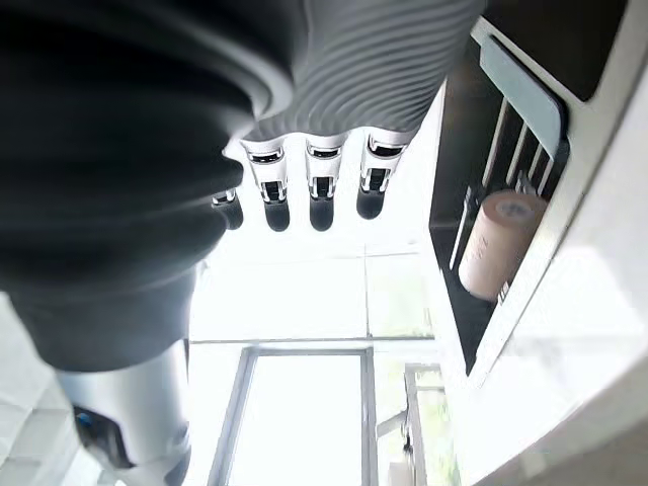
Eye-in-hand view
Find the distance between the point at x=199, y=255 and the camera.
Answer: 6.2 cm
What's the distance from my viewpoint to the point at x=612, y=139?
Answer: 17.7 cm
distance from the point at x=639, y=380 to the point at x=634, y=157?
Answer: 13.1 cm
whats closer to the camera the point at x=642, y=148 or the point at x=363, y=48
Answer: The point at x=363, y=48
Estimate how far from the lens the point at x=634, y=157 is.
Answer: 16.3 cm
